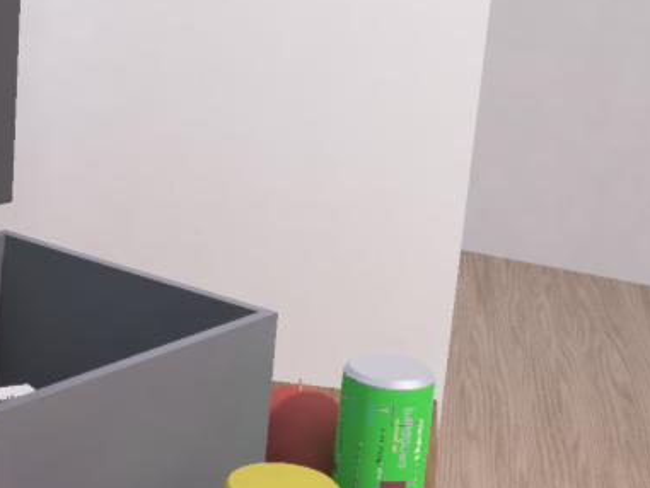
the can @ (384, 441) camera distance:
120 centimetres
camera-to-pixel (243, 278) distance:
164 centimetres
deeper of pixel (326, 454) and pixel (159, 432):
pixel (326, 454)
pixel (415, 425) camera distance:
120 centimetres
